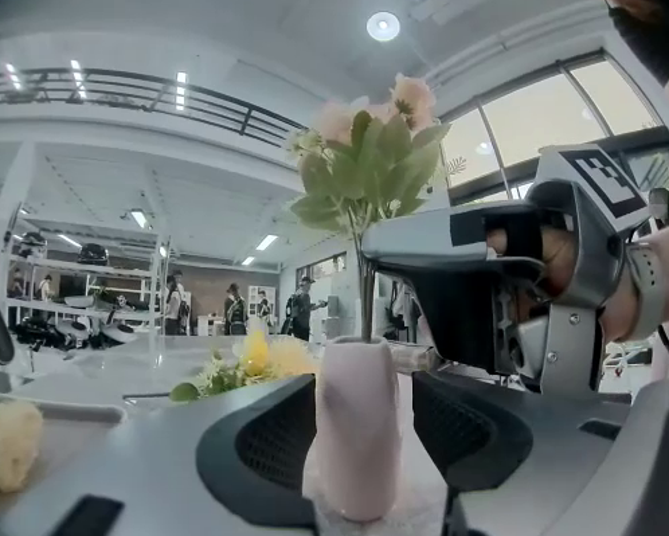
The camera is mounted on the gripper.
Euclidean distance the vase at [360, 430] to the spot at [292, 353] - 16.5 centimeters
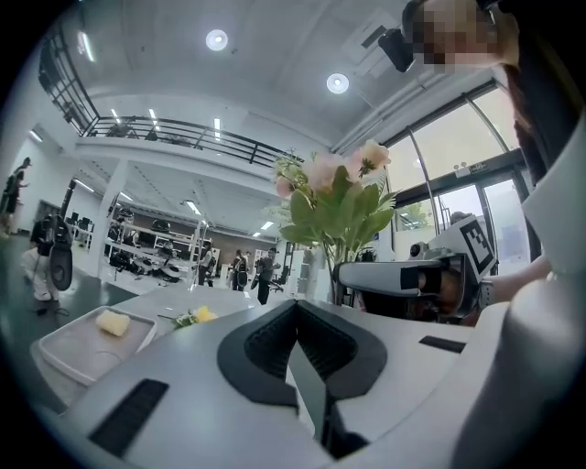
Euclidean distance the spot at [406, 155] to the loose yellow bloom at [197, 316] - 401.0 centimeters
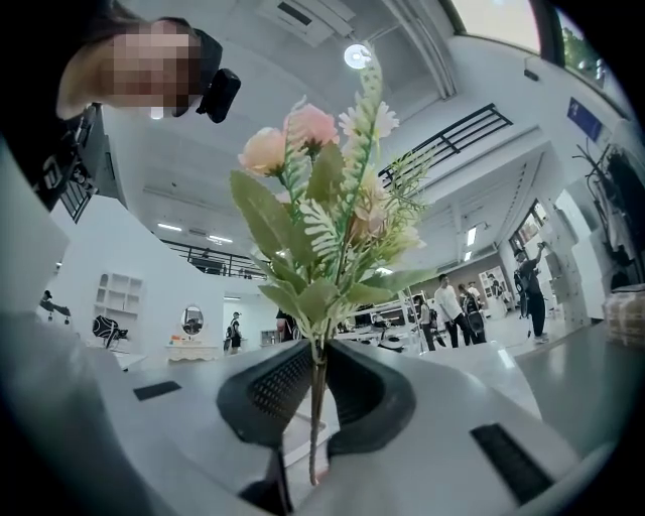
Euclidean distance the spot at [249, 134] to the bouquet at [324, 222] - 458.7 centimeters
